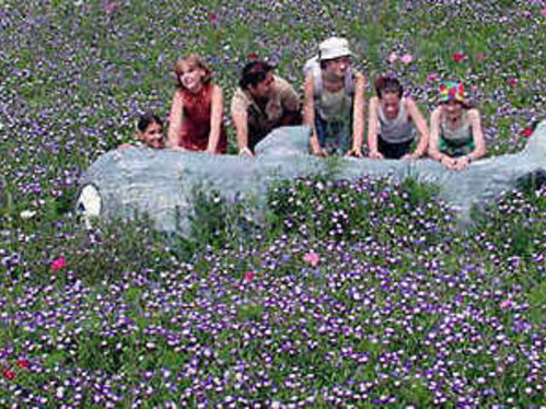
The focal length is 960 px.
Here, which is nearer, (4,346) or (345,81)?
(4,346)

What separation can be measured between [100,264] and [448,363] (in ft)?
10.4

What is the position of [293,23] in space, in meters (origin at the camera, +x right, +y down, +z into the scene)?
(0.33, -2.89, 15.33)

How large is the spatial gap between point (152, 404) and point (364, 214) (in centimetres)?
293

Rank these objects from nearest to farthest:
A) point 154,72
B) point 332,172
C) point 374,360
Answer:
point 374,360
point 332,172
point 154,72

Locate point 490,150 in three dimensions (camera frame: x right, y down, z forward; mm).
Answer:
(2289, -570, 10014)

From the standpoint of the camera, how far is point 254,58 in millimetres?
13833

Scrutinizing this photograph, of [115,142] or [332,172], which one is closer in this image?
[332,172]

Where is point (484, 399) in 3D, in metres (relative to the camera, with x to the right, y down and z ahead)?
(1.20, 1.11, 5.43)

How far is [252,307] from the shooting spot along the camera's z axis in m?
6.54

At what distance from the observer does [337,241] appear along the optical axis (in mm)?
7935

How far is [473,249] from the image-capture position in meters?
7.47

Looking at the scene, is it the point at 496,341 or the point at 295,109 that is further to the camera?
the point at 295,109

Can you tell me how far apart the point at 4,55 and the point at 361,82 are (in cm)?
704

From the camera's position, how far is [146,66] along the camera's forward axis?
14207mm

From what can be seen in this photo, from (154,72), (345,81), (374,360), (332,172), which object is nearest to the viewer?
(374,360)

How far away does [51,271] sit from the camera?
25.4 ft

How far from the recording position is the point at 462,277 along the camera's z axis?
678cm

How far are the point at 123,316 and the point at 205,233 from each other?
1652 mm

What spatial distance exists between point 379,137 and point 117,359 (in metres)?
4.65

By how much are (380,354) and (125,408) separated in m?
1.57

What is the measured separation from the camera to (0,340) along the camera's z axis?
6.51 meters

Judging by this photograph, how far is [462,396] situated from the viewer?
5.40 m
